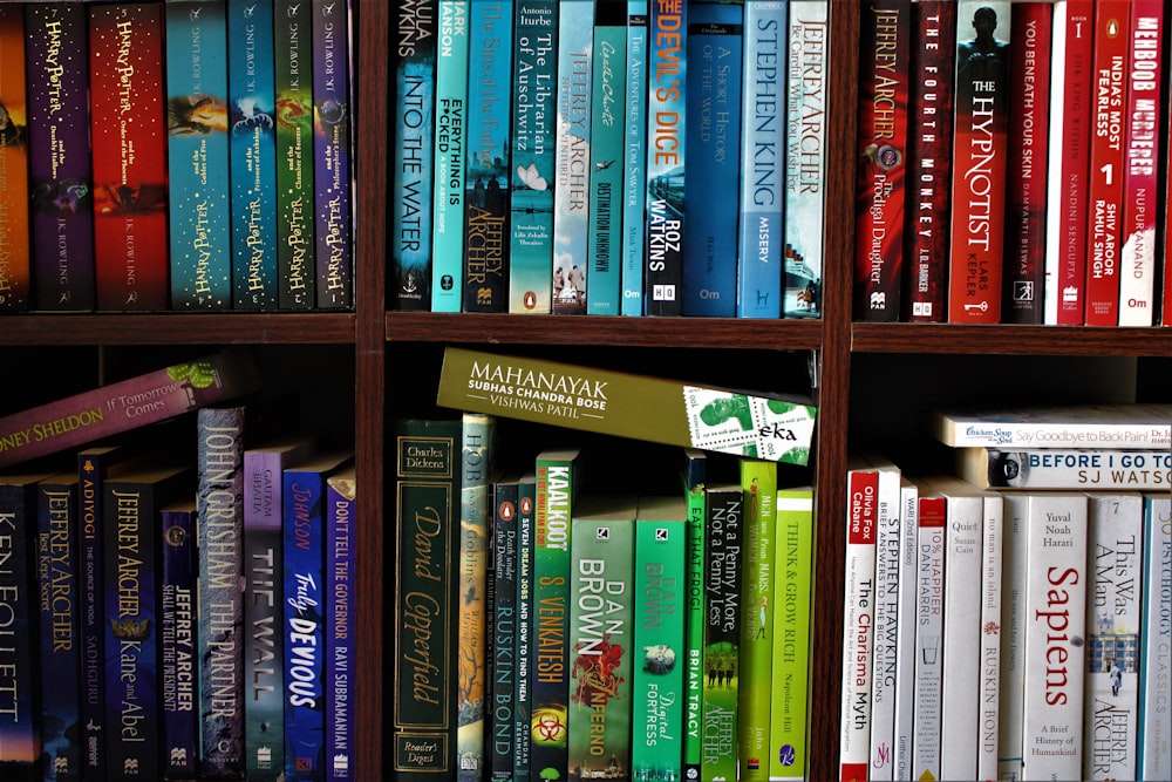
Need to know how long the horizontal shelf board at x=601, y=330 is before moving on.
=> 10.3 inches
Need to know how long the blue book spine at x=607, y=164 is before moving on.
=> 7.4 inches
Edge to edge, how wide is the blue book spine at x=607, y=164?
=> 0.6 inches
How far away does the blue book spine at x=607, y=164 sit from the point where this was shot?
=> 35.8 inches
